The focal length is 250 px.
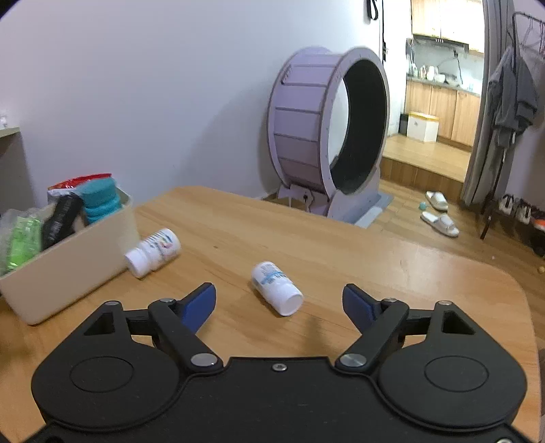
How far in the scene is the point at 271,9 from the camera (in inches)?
35.18

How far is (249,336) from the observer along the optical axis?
0.19 m

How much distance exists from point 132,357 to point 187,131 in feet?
3.26

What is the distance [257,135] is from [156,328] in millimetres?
1213

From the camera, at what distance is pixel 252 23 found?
0.87 meters

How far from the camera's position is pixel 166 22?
616mm

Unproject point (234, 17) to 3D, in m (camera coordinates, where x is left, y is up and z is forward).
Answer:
(0.189, 0.883, 0.793)

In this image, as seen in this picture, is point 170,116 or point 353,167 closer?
point 170,116

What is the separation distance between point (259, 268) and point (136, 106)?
2.646ft

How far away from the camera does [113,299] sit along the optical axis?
0.21 meters

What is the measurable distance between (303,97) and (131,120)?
0.65 meters

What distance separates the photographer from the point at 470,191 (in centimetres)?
136.1

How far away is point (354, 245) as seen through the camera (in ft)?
0.96

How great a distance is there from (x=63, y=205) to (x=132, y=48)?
729mm

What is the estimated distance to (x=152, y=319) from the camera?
8.1 centimetres

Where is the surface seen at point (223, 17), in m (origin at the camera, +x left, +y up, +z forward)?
(0.228, 0.853, 0.761)

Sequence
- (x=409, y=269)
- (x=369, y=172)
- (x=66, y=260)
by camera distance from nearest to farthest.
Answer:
(x=66, y=260) < (x=409, y=269) < (x=369, y=172)

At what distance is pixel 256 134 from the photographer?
3.873 feet

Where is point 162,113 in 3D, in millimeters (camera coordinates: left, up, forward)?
(422, 410, 790)

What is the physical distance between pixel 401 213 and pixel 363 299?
148.2cm

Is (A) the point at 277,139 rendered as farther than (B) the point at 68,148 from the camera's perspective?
Yes

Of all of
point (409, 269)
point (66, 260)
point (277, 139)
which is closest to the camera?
point (66, 260)

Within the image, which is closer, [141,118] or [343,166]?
[141,118]
